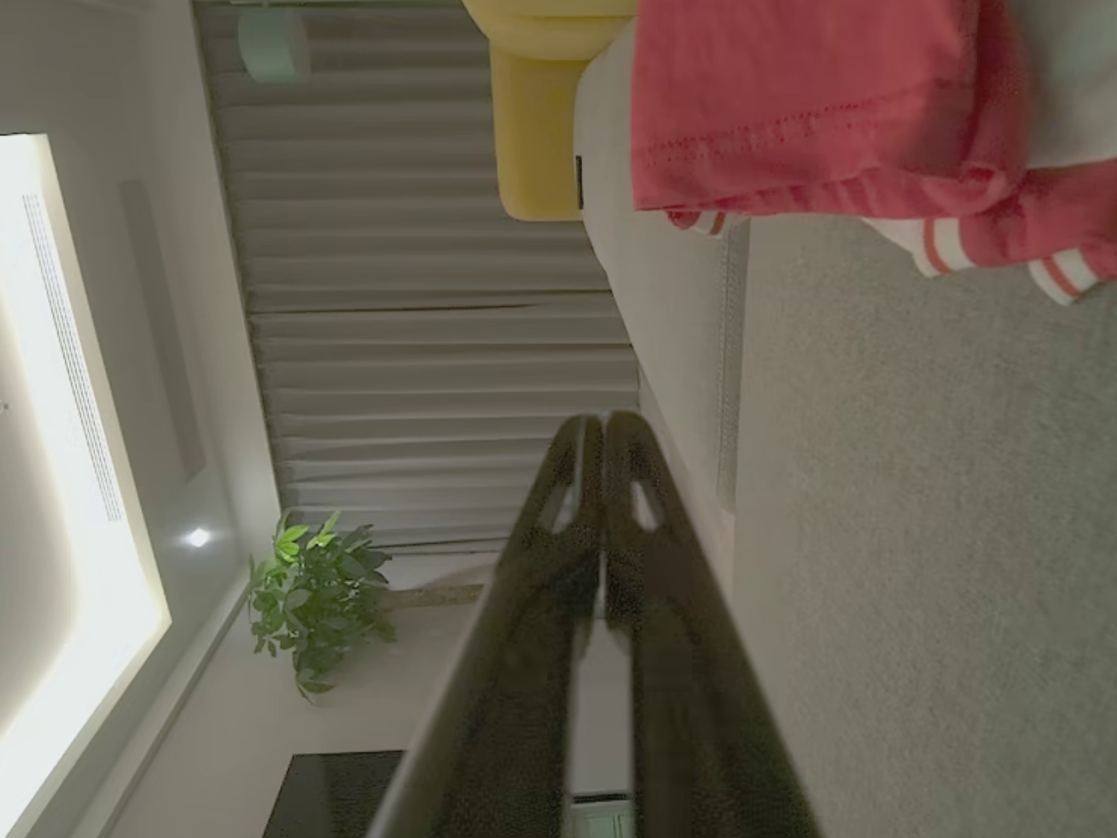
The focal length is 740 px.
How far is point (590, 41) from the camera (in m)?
1.824
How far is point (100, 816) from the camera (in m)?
2.819
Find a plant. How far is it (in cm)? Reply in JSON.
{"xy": [317, 587], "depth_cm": 358.1}
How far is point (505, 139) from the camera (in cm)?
292.5
